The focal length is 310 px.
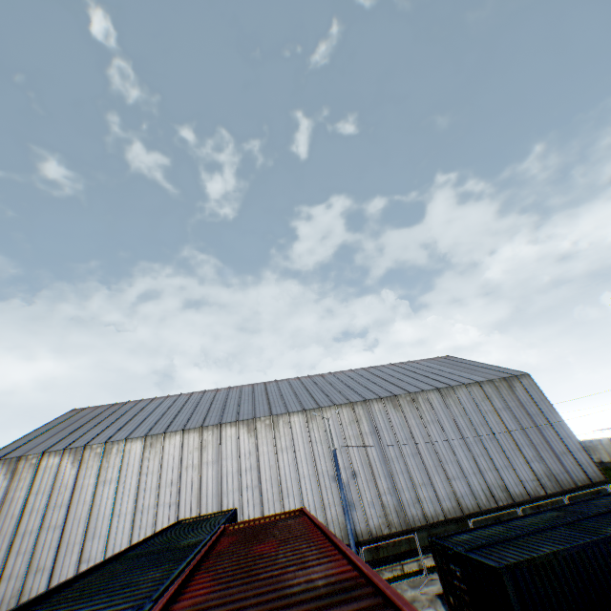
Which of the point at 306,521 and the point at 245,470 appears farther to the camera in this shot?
the point at 245,470

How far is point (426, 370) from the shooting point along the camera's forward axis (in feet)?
118

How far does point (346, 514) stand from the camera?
1883 centimetres

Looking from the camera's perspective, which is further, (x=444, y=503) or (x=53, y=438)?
(x=53, y=438)

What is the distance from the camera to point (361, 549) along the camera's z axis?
2077 cm

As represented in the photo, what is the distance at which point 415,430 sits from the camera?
26.4 meters

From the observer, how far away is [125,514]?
830 inches

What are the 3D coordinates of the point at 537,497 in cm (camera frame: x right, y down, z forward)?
(1774, 1468, 2331)

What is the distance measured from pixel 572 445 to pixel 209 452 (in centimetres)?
3072

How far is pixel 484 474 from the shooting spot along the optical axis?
80.0 ft

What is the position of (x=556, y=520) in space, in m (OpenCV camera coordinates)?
(11.68, 10.03, 14.23)

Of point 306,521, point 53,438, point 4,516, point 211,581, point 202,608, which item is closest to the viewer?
point 202,608

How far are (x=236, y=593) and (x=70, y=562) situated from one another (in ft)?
79.7

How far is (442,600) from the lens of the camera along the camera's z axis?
15.4m

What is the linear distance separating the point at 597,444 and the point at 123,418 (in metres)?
58.7

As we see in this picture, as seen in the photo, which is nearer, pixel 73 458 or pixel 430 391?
pixel 73 458

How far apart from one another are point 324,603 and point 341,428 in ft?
79.4

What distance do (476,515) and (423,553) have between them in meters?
5.09

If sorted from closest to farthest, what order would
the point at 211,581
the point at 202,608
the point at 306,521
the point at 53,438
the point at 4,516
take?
the point at 202,608 < the point at 211,581 < the point at 306,521 < the point at 4,516 < the point at 53,438

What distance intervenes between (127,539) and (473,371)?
1343 inches

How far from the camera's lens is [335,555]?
4562mm

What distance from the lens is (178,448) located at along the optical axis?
2409 cm

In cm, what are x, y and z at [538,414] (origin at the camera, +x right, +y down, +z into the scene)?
(2145, 1005, 2808)
